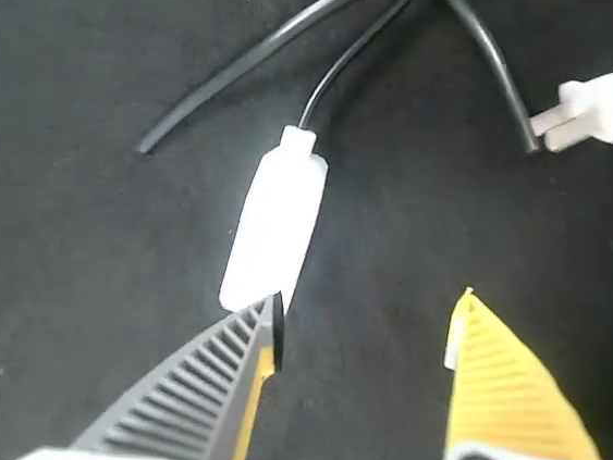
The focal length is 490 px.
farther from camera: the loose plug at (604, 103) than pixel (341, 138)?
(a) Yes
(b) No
b
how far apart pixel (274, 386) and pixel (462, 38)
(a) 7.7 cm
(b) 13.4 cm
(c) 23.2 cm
b
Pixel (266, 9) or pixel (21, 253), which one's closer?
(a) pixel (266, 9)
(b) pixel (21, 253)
a
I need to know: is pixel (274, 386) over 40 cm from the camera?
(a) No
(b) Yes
a
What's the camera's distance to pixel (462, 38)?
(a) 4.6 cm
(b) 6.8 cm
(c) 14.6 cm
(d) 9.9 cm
c
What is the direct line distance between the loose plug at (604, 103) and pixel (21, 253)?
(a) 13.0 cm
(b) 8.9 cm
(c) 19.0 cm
c
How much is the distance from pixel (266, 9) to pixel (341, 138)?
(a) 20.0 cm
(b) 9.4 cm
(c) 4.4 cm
c
